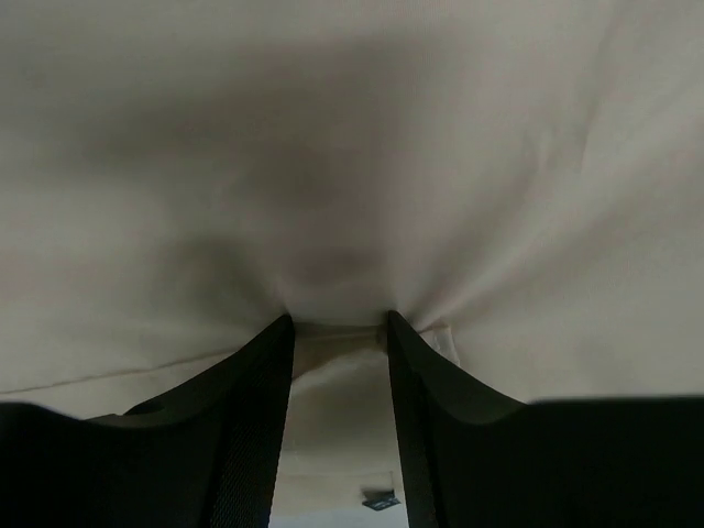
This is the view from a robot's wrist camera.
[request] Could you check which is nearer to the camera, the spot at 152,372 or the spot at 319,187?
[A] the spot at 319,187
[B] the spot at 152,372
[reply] A
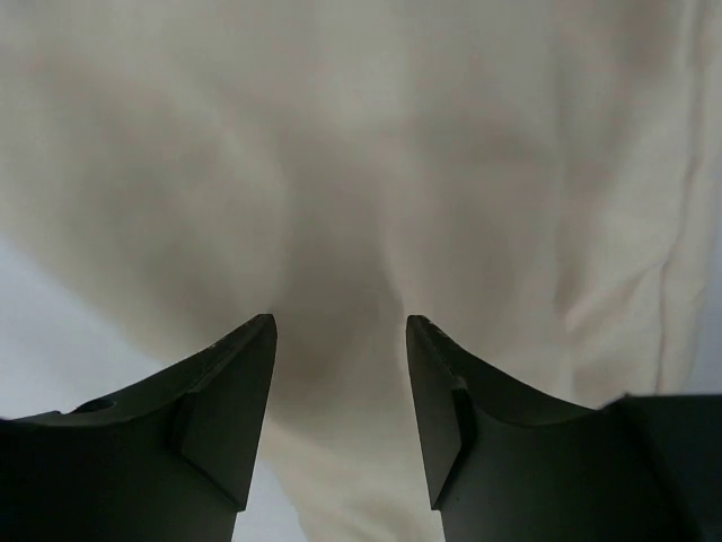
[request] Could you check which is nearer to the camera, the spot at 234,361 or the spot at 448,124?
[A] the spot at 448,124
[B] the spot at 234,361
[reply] B
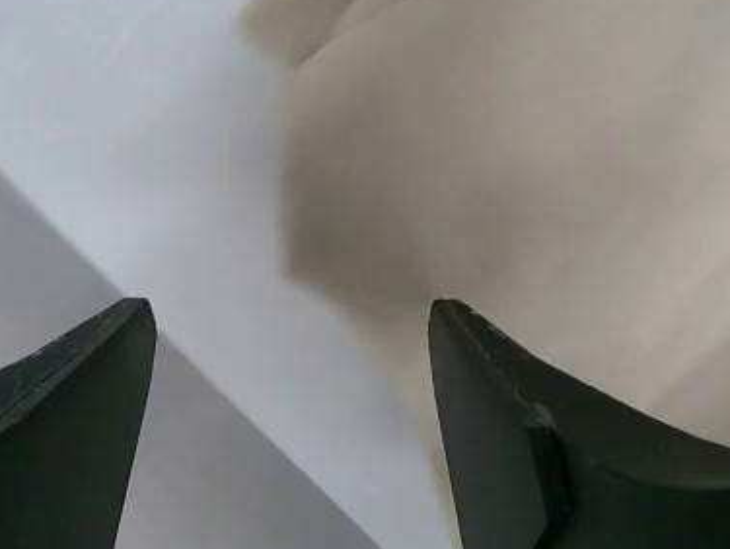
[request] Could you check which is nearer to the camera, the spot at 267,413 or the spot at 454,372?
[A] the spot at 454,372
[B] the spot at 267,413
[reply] A
